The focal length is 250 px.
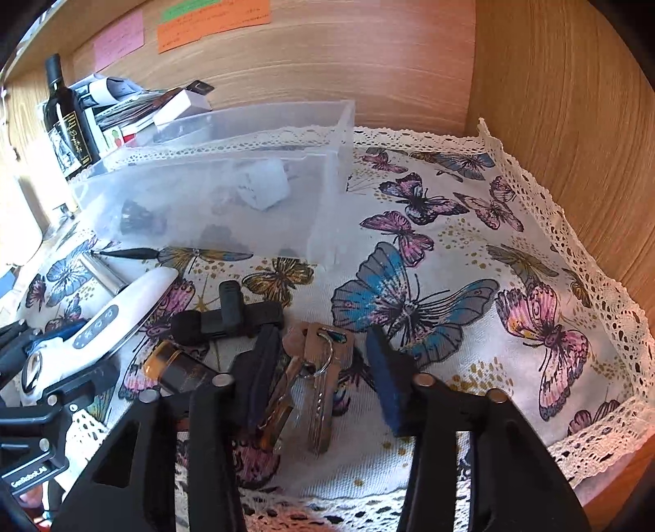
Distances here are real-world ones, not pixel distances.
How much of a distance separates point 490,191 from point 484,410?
259mm

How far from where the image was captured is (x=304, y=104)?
0.710 ft

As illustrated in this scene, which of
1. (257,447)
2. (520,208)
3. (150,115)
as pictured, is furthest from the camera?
(150,115)

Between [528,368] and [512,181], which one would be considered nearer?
[528,368]

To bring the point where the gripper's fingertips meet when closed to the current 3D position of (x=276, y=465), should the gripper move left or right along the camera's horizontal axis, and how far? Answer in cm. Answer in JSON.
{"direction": "left", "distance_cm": 2.0}

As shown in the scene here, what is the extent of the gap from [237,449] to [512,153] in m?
0.369

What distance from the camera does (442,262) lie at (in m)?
0.155

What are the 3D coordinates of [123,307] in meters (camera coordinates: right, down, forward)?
(-0.119, 0.022, 0.116)

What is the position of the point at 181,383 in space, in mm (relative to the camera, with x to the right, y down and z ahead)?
(-64, 52, 95)

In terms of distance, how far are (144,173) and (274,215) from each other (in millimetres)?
91

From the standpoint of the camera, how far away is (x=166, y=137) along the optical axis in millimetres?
270

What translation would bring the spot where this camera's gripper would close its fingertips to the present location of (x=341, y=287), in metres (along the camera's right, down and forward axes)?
(0.010, -0.027, 0.017)

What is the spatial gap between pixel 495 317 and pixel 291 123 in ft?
0.863

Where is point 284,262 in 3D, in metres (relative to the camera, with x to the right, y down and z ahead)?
(-0.024, -0.006, 0.161)

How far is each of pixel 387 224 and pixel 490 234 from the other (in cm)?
9.3

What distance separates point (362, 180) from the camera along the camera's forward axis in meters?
0.231

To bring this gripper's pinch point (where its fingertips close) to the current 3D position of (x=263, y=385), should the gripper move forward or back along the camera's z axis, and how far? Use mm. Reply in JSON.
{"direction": "back", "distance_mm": 52}

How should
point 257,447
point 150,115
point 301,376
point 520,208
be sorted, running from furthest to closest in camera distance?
1. point 150,115
2. point 520,208
3. point 301,376
4. point 257,447

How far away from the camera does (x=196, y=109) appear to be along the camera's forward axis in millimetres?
298

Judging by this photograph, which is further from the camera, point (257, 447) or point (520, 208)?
point (520, 208)

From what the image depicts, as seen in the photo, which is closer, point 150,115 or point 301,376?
point 301,376

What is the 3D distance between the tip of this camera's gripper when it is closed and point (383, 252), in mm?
72

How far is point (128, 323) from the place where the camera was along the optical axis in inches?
4.44

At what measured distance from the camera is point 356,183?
227 mm

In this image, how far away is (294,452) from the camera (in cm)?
8.4

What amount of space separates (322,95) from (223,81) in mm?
168

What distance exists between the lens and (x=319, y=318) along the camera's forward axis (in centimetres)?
13.3
